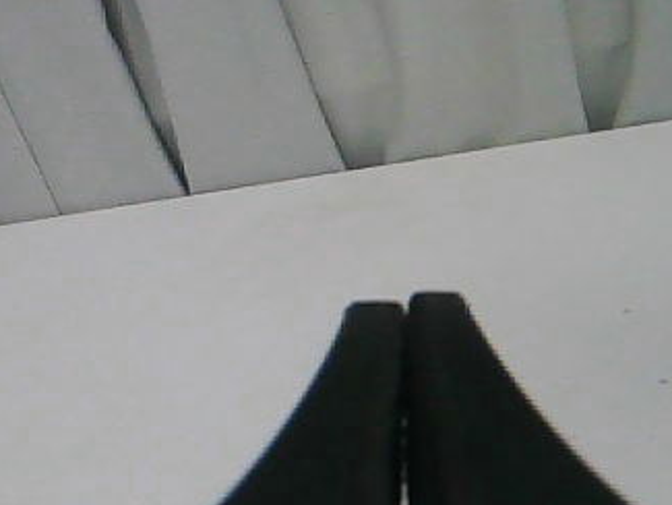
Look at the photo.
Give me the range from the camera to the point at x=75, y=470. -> 19.4 inches
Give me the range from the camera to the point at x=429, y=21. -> 24.7 inches
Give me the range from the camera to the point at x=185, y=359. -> 21.6 inches
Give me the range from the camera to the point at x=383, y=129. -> 26.8 inches
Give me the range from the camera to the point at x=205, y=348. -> 21.7 inches
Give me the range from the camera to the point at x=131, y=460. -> 19.3 inches
